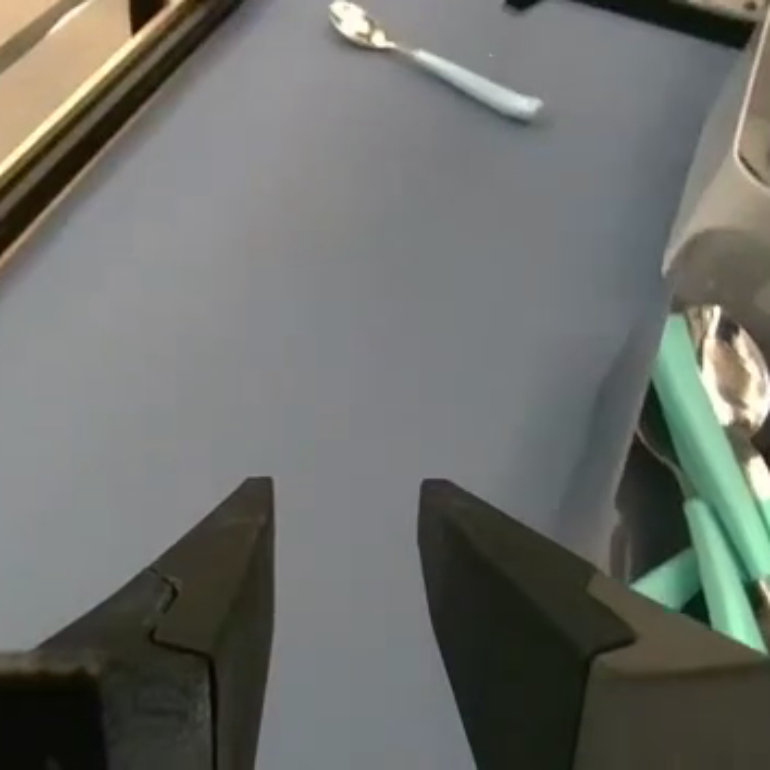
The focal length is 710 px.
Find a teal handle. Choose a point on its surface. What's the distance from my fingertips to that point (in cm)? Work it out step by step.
Where the fingertips would meet: pixel (352, 509), depth ≈ 11.0 cm
Teal handle: pixel (699, 433), depth ≈ 27.2 cm
Forward = object depth − fingertip depth = 27.2 − 11.0 = 16.2 cm
Right of the fingertips ≈ 15.0 cm
Down from the fingertips ≈ 0.0 cm
Total distance = √(forward² + right² + down²) = √(16.2² + 15.0² + 0.0²) = 22.1 cm
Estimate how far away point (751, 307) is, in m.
0.292
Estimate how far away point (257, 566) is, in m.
0.078
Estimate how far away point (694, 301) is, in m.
0.296
